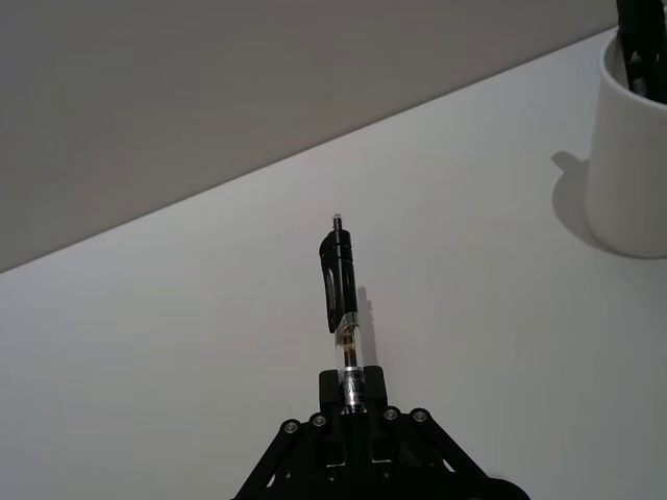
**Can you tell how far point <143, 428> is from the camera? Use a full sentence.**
The depth of point <143, 428> is 0.251 meters.

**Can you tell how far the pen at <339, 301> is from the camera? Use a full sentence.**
The depth of the pen at <339, 301> is 0.182 meters.

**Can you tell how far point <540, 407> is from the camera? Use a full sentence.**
The depth of point <540, 407> is 0.209 meters.

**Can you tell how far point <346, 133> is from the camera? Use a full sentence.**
The depth of point <346, 133> is 0.387 meters.

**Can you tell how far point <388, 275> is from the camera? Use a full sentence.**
The depth of point <388, 275> is 0.277 meters.

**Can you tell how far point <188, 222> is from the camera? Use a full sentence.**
The depth of point <188, 222> is 0.353 meters.

